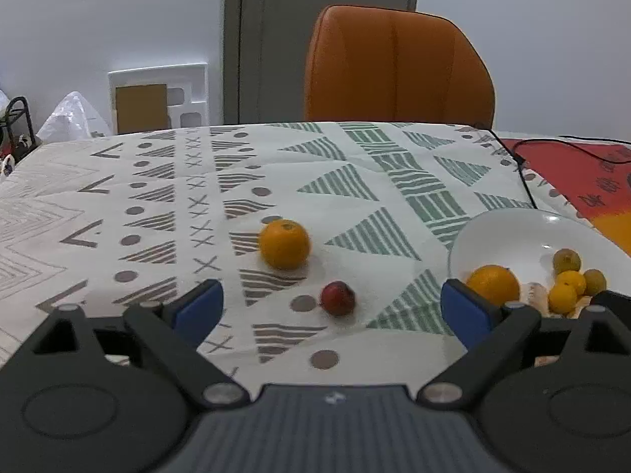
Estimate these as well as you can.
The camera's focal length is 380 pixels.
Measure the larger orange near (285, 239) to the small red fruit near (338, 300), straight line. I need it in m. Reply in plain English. As the crow flies, the larger orange near (285, 239) to the small red fruit near (338, 300) is 0.061 m.
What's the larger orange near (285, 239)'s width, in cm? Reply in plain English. From the image, the width of the larger orange near (285, 239) is estimated at 3.8 cm.
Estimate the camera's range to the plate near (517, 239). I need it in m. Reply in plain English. The range from the camera to the plate near (517, 239) is 0.301 m.
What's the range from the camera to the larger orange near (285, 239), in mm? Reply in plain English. Relative to the camera, the larger orange near (285, 239) sits at a depth of 268 mm.
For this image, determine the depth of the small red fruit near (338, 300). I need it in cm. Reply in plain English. The range from the camera to the small red fruit near (338, 300) is 23.8 cm.
